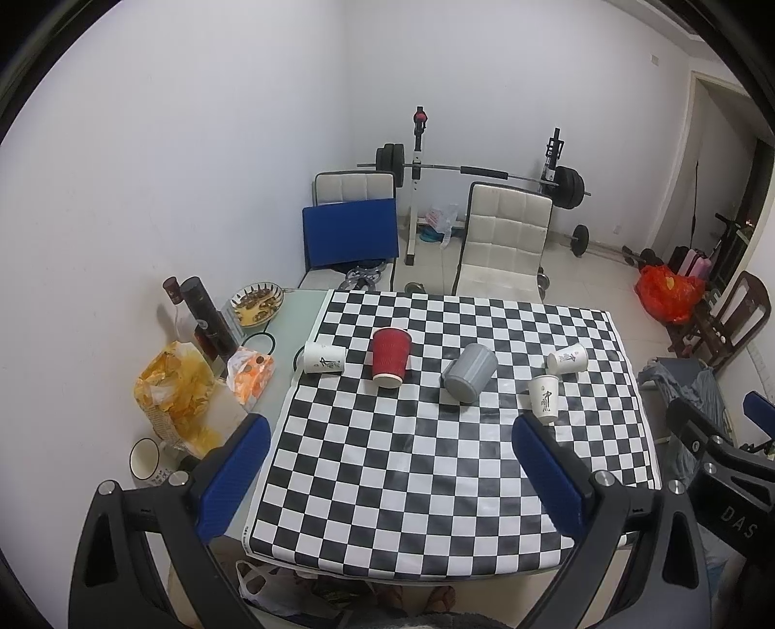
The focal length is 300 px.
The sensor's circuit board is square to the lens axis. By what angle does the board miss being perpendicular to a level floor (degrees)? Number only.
45
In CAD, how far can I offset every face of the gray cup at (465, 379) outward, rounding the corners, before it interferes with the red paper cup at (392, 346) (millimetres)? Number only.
80
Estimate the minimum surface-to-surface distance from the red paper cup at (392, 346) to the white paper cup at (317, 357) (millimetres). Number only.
65
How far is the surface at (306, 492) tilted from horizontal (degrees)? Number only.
0
